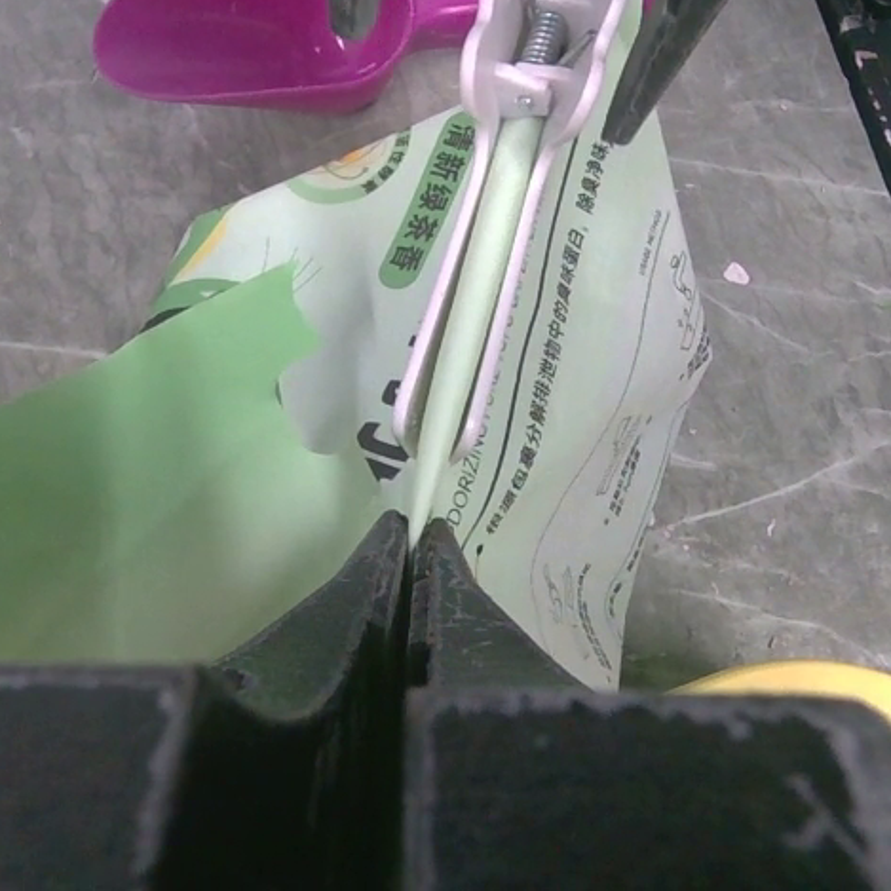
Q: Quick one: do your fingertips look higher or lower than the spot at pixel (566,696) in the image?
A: Higher.
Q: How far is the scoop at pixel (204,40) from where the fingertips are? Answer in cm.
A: 25.4cm.
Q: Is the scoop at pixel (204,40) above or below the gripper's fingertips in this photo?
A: Above.
